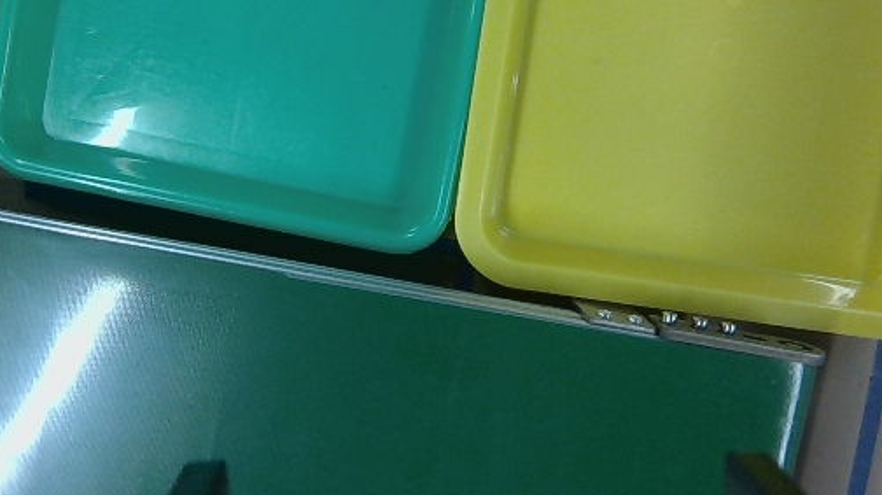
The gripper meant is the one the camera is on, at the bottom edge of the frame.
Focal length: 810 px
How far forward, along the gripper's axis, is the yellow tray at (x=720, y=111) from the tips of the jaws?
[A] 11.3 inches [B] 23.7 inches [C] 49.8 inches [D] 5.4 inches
[A] 11.3 inches
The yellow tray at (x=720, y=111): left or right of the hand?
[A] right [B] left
[A] right
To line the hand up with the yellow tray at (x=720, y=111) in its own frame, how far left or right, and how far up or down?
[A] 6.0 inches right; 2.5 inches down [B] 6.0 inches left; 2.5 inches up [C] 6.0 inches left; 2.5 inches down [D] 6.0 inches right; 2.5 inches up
[D] 6.0 inches right; 2.5 inches up
